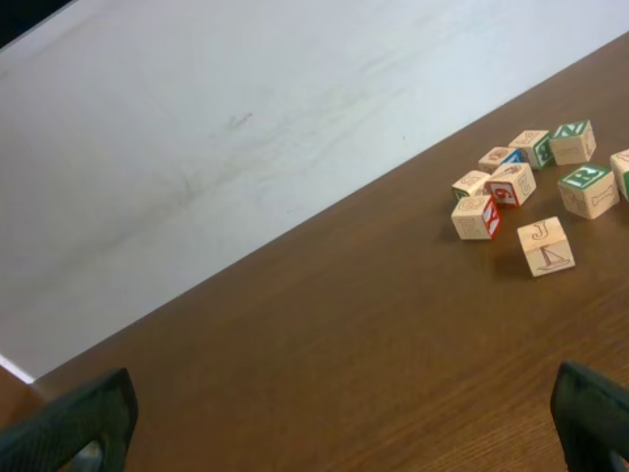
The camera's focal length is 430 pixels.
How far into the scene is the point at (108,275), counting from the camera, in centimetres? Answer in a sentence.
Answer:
The point at (108,275) lies at roughly 65.5 centimetres from the camera.
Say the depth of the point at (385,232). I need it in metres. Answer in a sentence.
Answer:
The point at (385,232) appears at a camera distance of 0.489 metres.
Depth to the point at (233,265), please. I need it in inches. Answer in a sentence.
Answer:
The point at (233,265) is at a depth of 25.7 inches.
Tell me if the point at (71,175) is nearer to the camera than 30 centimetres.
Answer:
no
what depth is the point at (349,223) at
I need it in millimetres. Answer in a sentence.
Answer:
In this image, the depth of the point at (349,223) is roughly 560 millimetres.
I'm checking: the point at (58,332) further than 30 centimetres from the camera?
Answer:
yes
